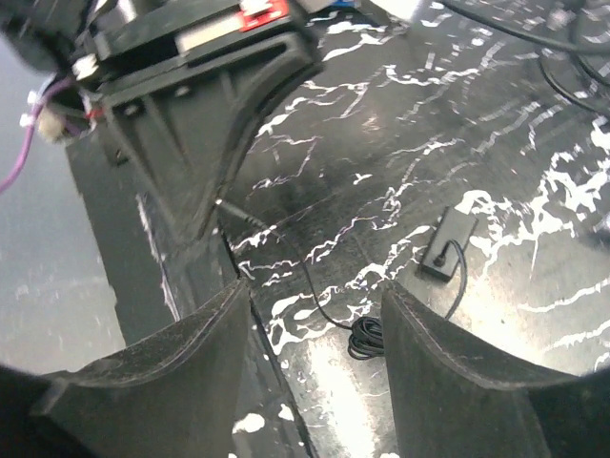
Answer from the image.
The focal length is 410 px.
> Depth-wise, how much farther is the surface at x=109, y=212 than the surface at x=208, y=322? Roughly is fine.
32 cm behind.
> distance camera the surface at x=139, y=317
Roughly is fine.
Approximately 38 cm.
> Which has the lower depth value, the surface at x=275, y=301 or the surface at x=154, y=166?
The surface at x=154, y=166 is in front.
